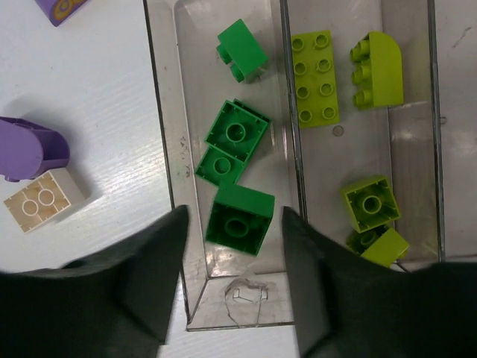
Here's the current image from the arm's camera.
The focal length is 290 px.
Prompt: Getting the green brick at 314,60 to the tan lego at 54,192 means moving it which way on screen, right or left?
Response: left

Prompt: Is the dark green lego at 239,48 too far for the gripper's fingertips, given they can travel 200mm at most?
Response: no

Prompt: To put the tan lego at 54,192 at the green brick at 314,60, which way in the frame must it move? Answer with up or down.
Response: up

